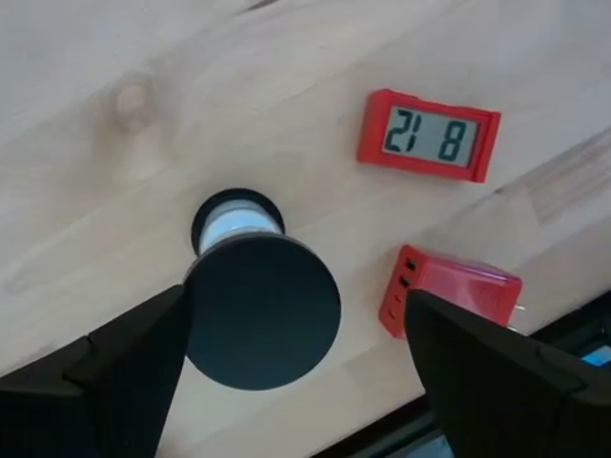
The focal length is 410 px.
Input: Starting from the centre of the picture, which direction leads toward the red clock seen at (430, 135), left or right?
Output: right
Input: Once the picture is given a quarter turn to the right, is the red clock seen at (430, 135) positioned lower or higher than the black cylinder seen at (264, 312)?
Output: lower
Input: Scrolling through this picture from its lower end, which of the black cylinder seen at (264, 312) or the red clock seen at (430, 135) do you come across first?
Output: the black cylinder
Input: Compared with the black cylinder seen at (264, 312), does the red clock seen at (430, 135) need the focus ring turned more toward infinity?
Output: yes
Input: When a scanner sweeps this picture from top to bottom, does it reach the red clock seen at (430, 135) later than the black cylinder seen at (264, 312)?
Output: no
